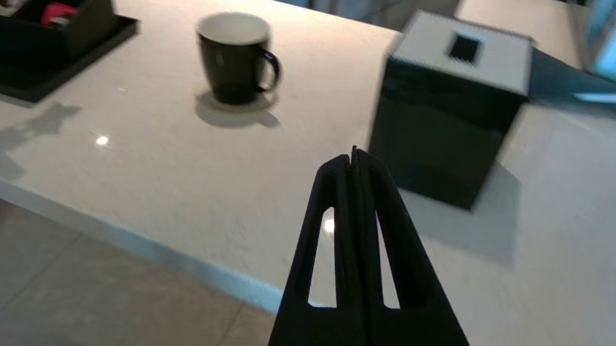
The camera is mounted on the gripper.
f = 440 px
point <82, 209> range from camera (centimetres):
44
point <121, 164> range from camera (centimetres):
49
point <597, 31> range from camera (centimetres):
71
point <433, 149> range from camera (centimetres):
44
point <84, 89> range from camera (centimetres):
59
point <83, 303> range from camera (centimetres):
129
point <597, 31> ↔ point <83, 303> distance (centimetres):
140
